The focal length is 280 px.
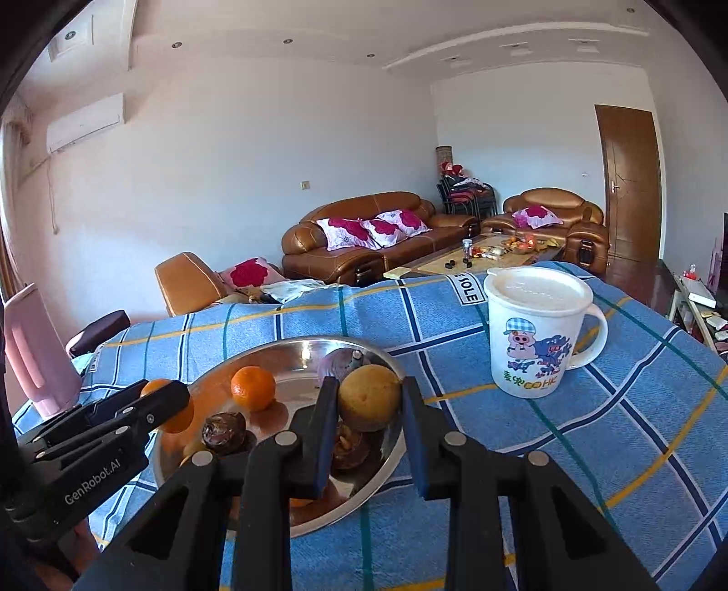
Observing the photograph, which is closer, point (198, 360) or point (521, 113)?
point (198, 360)

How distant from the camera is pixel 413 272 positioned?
5.130 ft

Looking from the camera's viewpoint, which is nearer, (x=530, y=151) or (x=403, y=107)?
(x=530, y=151)

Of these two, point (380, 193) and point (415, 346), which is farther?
point (380, 193)

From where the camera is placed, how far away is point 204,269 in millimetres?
1218

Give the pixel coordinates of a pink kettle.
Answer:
(39, 350)

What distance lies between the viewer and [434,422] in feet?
0.27

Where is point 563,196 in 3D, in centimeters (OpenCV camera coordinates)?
(244.1, -145.8, 262.8)

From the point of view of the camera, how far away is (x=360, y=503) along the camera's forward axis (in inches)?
4.89

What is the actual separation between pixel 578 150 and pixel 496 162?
1.30 meters

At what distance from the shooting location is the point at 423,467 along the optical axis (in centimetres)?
6.6

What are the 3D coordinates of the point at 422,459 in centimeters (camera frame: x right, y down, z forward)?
(1.5, 4.0, 6.9)

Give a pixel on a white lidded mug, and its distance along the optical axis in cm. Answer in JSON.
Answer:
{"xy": [539, 332], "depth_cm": 17.9}

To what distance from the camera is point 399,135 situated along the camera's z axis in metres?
3.32

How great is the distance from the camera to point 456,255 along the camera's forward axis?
5.850 ft

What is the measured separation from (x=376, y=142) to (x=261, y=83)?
1637 millimetres

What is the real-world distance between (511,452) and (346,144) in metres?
3.40

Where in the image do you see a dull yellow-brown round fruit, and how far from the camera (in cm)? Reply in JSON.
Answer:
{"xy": [370, 398], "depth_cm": 10.4}

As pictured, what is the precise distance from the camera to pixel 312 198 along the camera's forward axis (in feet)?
8.99

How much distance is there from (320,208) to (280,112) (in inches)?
46.53
